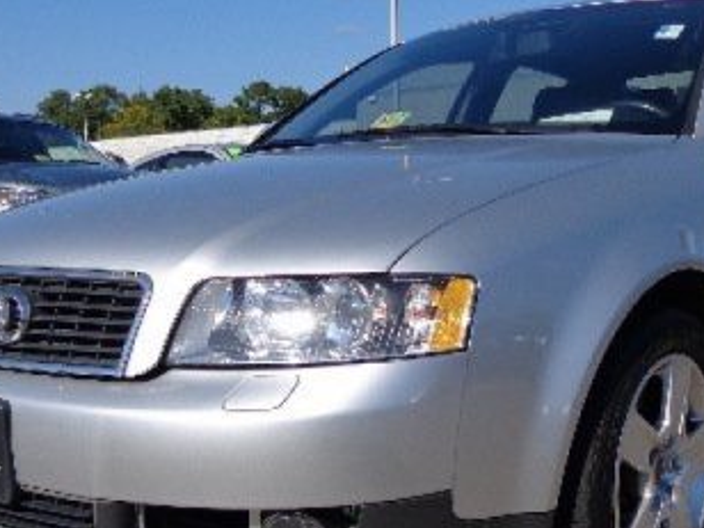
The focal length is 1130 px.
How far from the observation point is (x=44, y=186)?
24.2 ft

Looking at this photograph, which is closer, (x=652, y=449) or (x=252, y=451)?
(x=252, y=451)

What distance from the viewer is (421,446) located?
201 centimetres

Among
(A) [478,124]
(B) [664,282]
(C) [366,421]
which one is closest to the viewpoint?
(C) [366,421]

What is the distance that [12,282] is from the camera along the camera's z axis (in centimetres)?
243

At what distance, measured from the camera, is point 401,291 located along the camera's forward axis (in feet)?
6.73

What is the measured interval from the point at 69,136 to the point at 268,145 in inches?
218

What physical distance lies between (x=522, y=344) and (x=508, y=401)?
11 centimetres

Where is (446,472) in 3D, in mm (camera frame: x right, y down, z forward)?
(173, 379, 2037)

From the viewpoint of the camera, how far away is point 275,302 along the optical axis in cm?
209

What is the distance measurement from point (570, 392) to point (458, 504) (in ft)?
1.03

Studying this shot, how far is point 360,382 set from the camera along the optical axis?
1.98m

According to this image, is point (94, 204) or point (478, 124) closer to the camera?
point (94, 204)

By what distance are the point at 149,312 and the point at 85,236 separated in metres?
0.36

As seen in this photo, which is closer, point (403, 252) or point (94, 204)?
point (403, 252)

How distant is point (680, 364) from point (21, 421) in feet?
4.71

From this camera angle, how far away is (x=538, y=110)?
3221 millimetres

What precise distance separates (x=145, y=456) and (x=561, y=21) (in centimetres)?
216

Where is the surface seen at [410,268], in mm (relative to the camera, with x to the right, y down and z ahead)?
(106, 9, 2060)

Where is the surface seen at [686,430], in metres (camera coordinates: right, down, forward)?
(0.80, 0.40, 2.64)

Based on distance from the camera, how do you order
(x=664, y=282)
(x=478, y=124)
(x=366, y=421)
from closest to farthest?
(x=366, y=421) < (x=664, y=282) < (x=478, y=124)

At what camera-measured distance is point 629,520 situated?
2.46m

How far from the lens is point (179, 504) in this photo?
2.05m
